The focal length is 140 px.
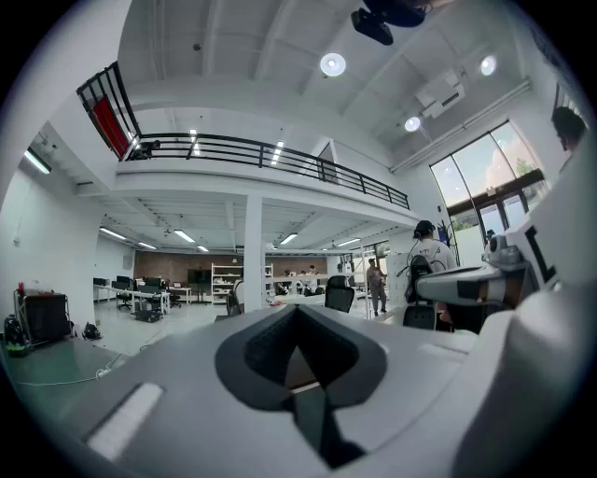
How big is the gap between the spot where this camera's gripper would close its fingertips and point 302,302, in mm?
2342

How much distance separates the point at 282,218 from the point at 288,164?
1.32 m

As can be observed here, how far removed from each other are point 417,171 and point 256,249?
19.955 feet

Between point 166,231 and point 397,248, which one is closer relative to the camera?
point 166,231

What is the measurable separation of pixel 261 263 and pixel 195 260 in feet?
16.83

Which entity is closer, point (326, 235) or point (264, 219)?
point (264, 219)

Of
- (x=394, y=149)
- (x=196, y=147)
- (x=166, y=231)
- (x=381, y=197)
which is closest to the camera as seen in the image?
(x=196, y=147)

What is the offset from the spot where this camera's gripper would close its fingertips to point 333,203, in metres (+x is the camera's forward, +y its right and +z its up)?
(2.338, 0.648, 0.679)

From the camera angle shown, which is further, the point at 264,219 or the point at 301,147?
the point at 301,147

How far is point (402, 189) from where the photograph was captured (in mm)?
4611

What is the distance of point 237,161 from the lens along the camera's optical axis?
2133 mm

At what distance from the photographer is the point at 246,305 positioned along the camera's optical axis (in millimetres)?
1558

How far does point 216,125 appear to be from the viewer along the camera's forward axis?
140.18 inches

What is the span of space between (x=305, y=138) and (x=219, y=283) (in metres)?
6.50

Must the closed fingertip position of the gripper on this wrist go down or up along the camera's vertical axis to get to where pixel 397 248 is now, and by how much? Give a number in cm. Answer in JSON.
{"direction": "down", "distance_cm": 36.9}

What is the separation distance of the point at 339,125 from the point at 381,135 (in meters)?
1.91

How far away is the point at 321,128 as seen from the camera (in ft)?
10.98

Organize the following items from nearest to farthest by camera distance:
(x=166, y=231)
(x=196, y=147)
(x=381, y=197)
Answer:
(x=196, y=147) < (x=166, y=231) < (x=381, y=197)

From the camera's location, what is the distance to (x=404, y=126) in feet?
11.31

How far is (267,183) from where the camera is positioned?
6.636 feet

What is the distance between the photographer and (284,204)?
2262 millimetres

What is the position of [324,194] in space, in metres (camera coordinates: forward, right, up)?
(2.404, 0.480, 0.764)

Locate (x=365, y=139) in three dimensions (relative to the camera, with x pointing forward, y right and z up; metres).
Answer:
(4.042, 2.376, 3.427)

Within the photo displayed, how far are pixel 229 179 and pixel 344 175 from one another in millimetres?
2592

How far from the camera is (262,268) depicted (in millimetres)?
1777

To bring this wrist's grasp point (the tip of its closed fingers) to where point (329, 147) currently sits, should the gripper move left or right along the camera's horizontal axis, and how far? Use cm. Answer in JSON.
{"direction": "right", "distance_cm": 94.1}

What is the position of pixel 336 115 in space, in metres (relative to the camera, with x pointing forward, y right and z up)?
(3.535, 1.241, 3.876)
